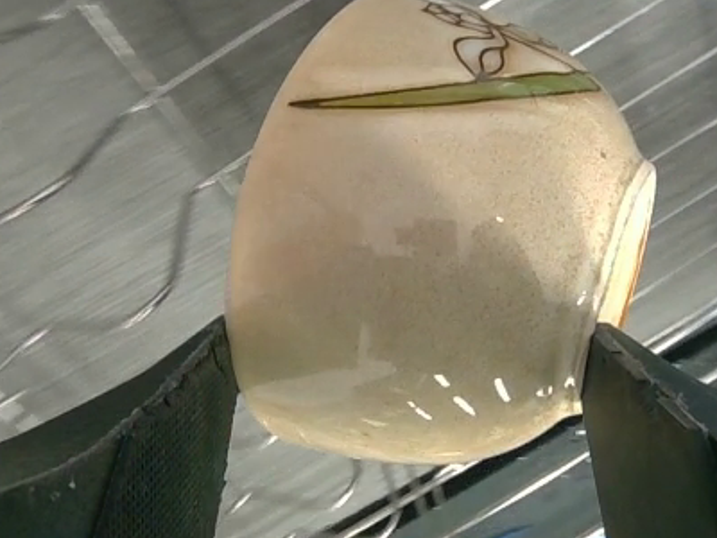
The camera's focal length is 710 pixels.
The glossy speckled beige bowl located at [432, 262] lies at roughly 12.1 centimeters from the camera.
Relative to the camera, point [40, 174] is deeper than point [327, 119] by 11.2 centimeters.
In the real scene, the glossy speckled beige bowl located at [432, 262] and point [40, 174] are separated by 16.7 centimeters, point to point.
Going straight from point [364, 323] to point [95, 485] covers 5.4 centimeters.
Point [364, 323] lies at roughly 12.4 centimeters from the camera.
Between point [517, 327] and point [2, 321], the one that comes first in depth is point [517, 327].
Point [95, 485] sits 8.2 centimeters from the camera.
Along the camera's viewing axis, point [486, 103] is 12.5 centimeters out.
